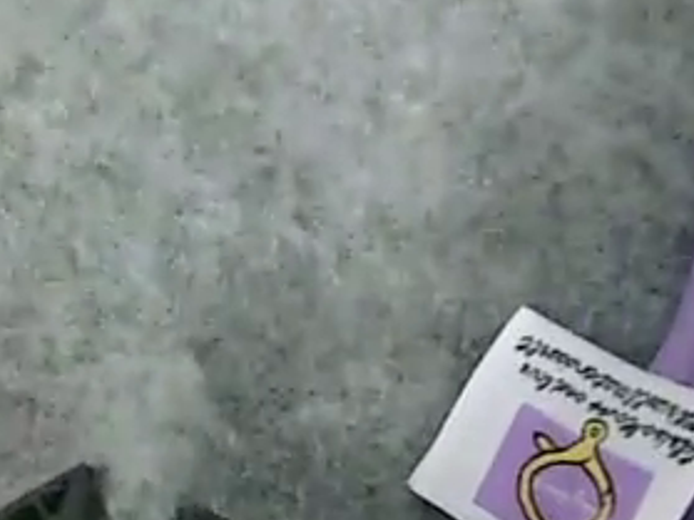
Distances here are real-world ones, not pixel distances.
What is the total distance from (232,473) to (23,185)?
0.047m

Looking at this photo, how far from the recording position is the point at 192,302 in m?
0.146

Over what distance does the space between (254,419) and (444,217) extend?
0.037 m

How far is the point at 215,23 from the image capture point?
15.4 cm

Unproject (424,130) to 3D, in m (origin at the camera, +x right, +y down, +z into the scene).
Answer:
(0.010, -0.017, 0.156)

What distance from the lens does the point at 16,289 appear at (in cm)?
14.2

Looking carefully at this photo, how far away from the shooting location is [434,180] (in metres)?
0.155

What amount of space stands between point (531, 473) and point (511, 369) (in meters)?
0.014

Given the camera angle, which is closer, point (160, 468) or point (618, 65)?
point (160, 468)

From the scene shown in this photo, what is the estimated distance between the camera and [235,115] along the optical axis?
0.152 m

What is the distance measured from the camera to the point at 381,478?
14.5cm

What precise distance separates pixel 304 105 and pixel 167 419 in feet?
0.152

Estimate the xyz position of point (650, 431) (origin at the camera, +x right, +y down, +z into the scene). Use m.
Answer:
(0.038, 0.022, 0.147)

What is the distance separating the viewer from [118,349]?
5.62 inches

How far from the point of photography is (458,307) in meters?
0.151

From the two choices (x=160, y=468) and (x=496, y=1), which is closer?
(x=160, y=468)

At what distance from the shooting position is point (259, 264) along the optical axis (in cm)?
14.8

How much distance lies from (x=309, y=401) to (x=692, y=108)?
0.067 m

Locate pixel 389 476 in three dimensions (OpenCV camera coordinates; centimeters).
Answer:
(0.5, 2.8, 14.5)

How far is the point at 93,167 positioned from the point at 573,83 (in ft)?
0.218
